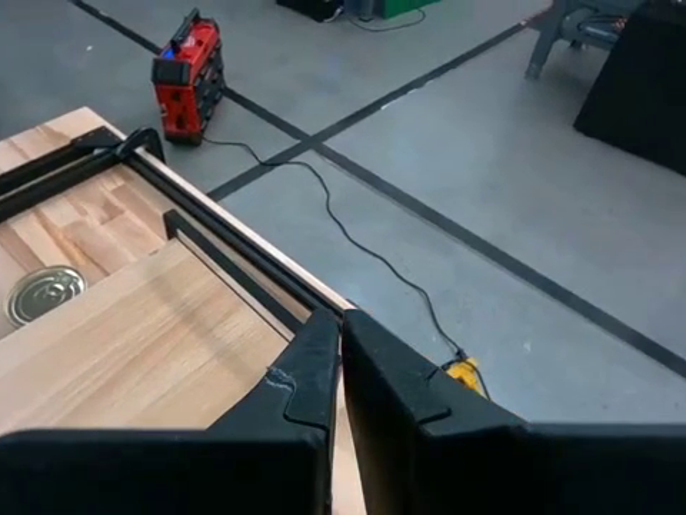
<question>Given the surface at (x=259, y=46) and the surface at (x=259, y=252), return the one closer to the camera.</question>
<answer>The surface at (x=259, y=252)</answer>
<question>How much larger is the depth of the surface at (x=300, y=192) than that of the surface at (x=157, y=356) (m)?</question>
<answer>1.65 metres</answer>
<question>For this image, is the surface at (x=313, y=69) less than 2 metres away from the camera?</question>
<answer>No</answer>
<question>What's the depth of the surface at (x=425, y=133) in this frame (m)?</question>
<answer>2.34 metres</answer>
<question>Checking: how far is the surface at (x=622, y=112) from my camera right now (m)?</question>
<answer>2.17 metres</answer>
